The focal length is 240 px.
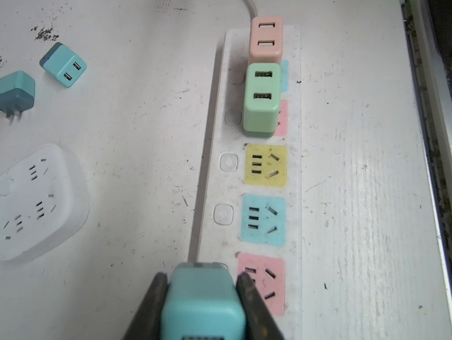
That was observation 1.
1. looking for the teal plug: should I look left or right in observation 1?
Left.
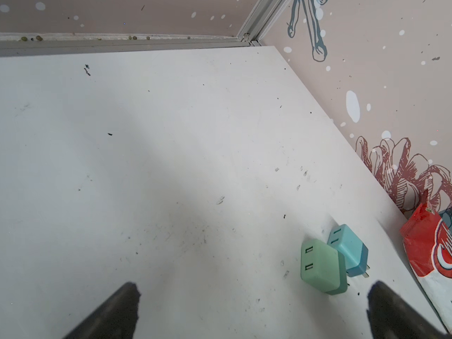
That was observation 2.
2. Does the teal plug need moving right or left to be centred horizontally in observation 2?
Left.
